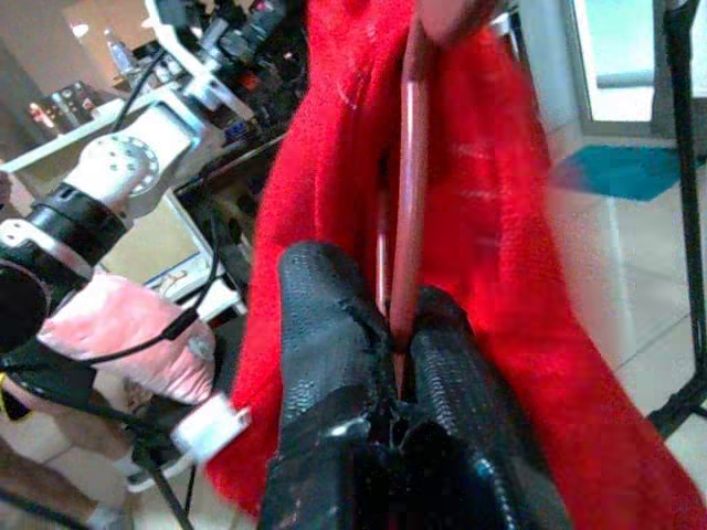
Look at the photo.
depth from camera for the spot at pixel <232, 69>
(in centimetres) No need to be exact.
approx. 34 centimetres
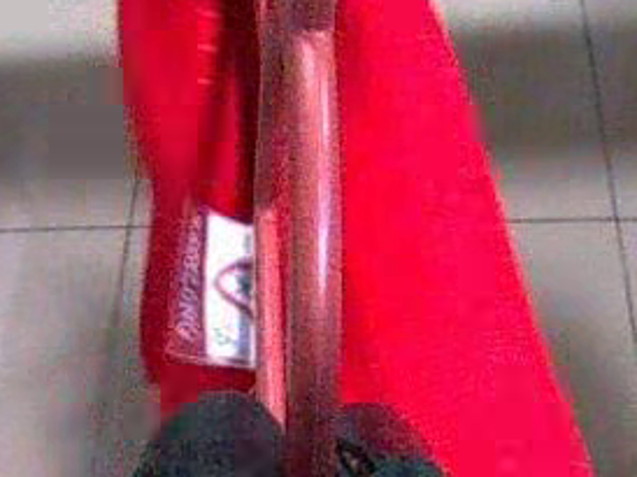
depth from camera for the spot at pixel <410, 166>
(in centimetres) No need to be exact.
approx. 14 centimetres
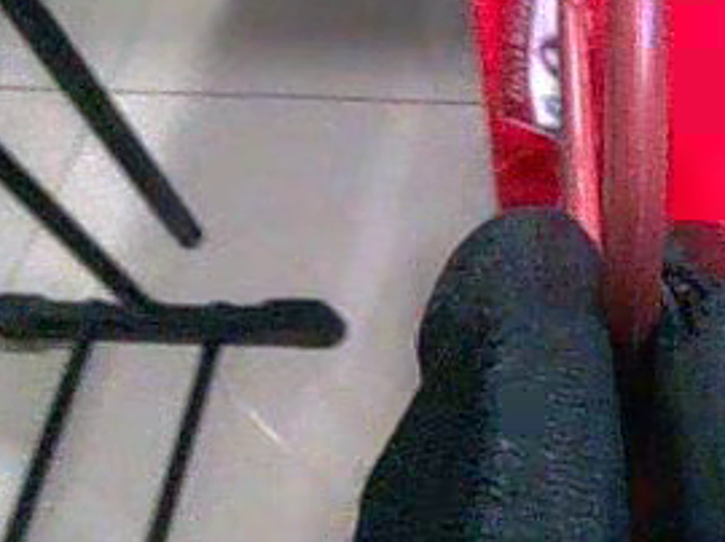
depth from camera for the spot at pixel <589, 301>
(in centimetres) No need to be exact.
approx. 8 centimetres
